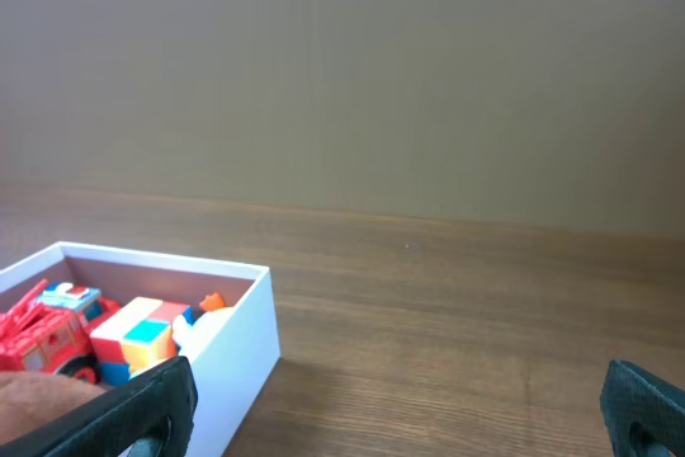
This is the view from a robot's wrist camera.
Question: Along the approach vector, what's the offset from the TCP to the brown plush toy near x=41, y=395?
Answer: 8.6 centimetres

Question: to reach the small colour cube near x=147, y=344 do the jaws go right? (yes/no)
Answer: No

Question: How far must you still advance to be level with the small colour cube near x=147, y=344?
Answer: 16.0 centimetres

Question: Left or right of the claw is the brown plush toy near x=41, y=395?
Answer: Left

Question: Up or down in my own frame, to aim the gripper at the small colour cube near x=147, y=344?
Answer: Down

